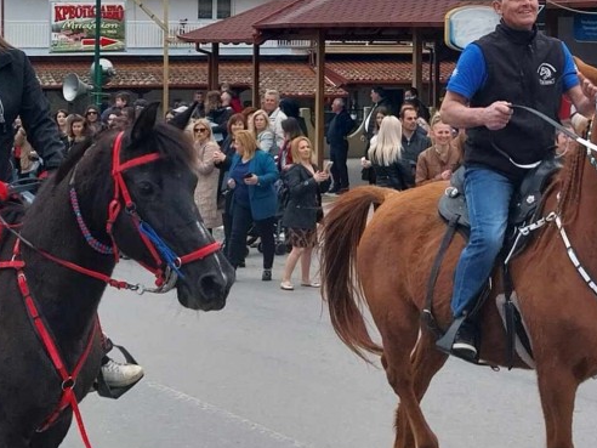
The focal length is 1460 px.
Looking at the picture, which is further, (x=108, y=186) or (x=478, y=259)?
(x=478, y=259)

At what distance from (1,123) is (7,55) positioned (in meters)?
0.28

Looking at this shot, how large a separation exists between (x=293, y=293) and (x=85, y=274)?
1064 centimetres

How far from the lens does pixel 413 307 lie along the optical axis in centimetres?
753

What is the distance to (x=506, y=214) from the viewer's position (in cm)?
686

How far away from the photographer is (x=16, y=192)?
5.86 metres

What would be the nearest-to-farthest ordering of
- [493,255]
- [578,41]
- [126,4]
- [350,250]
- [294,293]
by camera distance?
[493,255], [350,250], [294,293], [578,41], [126,4]

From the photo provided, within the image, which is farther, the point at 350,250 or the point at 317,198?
the point at 317,198

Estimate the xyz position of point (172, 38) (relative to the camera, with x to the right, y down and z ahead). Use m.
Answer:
(-4.36, -6.45, 50.92)

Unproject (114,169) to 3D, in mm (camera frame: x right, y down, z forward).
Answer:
(-648, -193, 5173)

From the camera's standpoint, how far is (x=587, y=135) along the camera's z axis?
649cm

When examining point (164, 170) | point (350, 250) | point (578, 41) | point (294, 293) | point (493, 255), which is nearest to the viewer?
point (164, 170)

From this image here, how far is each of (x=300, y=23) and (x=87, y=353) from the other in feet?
69.6

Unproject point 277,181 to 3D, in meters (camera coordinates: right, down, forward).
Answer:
(-0.25, -0.50, 17.29)

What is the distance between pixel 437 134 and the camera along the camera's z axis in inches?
570

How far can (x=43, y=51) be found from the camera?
53790mm

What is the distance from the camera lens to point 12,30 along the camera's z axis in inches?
2129

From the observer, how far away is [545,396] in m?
6.32

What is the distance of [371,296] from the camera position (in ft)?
25.5

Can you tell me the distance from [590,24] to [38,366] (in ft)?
57.2

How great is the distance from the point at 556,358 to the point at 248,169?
1109cm

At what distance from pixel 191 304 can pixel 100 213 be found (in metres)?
0.59

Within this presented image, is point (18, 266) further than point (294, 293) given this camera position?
No
